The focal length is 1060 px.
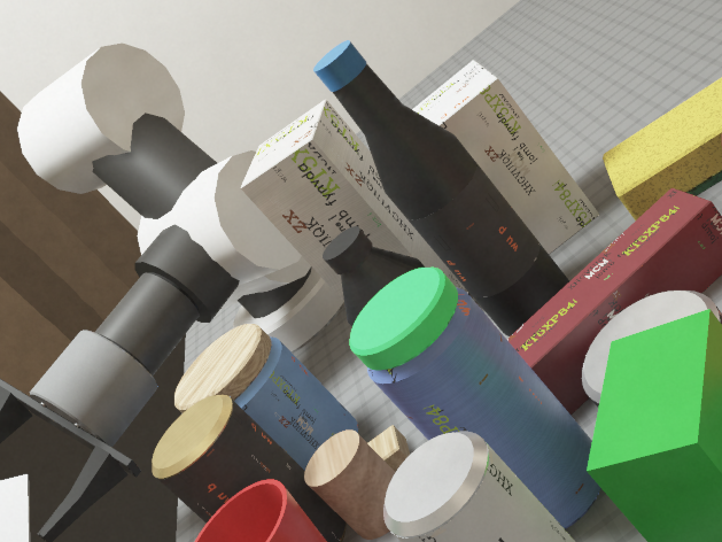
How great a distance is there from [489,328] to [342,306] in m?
0.449

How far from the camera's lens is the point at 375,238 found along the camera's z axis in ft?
2.518

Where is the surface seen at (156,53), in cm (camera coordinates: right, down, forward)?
(-24.8, -26.4, 128.3)

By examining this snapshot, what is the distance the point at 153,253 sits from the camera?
2.708 feet

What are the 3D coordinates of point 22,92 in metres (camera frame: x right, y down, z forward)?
(-0.407, -0.215, 1.279)

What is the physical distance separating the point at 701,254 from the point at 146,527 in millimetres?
2296

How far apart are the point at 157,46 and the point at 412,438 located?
73.0 cm

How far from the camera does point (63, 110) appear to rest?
862mm

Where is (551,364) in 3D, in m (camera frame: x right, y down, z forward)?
(0.112, 0.055, 0.616)

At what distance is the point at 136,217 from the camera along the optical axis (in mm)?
1355

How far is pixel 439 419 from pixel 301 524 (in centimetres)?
12.4

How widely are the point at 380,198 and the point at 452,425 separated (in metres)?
0.287

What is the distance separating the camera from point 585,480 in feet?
1.807

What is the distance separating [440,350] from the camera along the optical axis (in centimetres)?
50.7

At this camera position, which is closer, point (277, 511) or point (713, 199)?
point (277, 511)

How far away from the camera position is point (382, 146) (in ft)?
2.211

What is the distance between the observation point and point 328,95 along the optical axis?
4.363ft

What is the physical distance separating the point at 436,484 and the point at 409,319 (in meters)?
0.104

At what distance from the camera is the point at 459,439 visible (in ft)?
1.436
